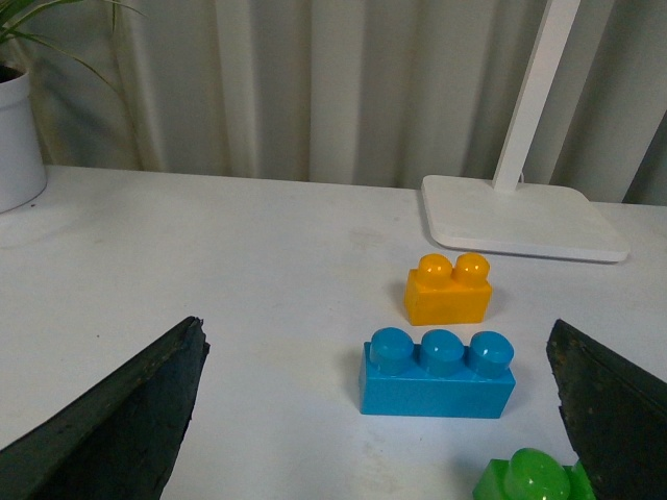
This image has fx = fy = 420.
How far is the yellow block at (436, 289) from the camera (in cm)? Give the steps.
Real size ~ 7.1 cm
Endpoints: (405, 289), (492, 289)
Apparent size = 492 - 405 = 87 px
Distance from the camera = focal length * real size / apparent size = 420 * 7.1 / 87 = 34.3 cm
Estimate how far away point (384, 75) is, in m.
0.573
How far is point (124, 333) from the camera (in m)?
0.335
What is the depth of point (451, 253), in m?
0.457
